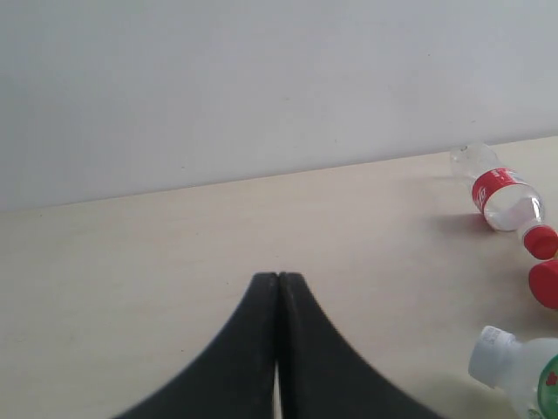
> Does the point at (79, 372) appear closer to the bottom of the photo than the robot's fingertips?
yes
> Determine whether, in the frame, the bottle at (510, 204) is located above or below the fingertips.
above
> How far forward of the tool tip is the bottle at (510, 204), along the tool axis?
13in
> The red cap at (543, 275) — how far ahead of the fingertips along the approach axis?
9in
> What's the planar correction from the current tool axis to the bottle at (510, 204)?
10in to the right, 4in down
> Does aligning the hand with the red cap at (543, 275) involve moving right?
yes
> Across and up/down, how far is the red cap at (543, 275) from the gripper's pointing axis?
9in to the right, 5in down
